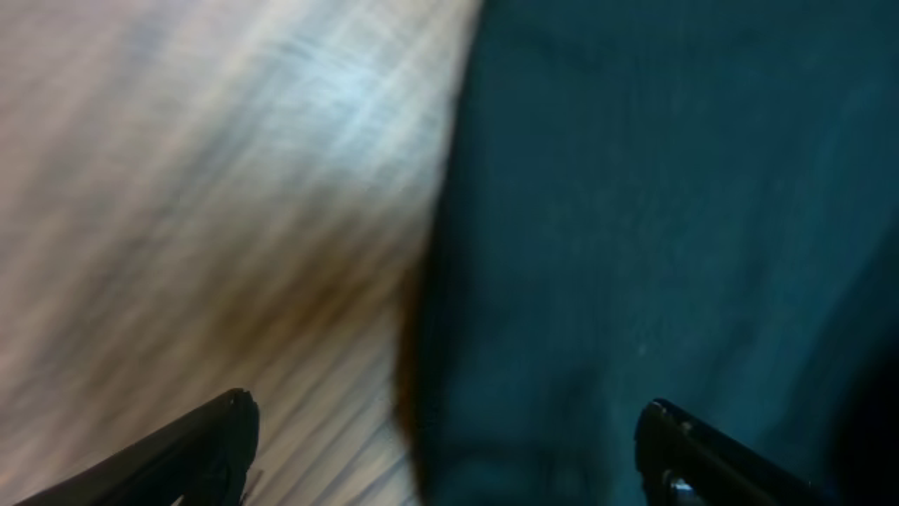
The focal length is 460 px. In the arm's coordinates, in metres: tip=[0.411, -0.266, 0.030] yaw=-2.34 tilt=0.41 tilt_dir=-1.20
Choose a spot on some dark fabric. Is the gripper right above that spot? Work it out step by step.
Dark fabric: at (663, 260)
Going straight down, the gripper lands at: (424, 363)
Error right in the image: about 0.074 m
Error up in the image: about 0.029 m
Image right, in the arm's axes = (cos(yaw), sin(yaw)) = (cos(-2.34), sin(-2.34)) = (-0.696, -0.718)
Image up, in the arm's axes = (-sin(yaw), cos(yaw)) = (0.718, -0.696)
Move = error right * image right + error up * image up = 0.074 * (-0.696, -0.718) + 0.029 * (0.718, -0.696) = (-0.031, -0.073) m
Target = tip + move = (0.411, -0.266) + (-0.031, -0.073) = (0.380, -0.339) m
Distance to move = sqrt((-0.031)^2 + (-0.073)^2) = 0.079 m
Lined up (within 0.02 m)? 0.079 >= 0.02, so no
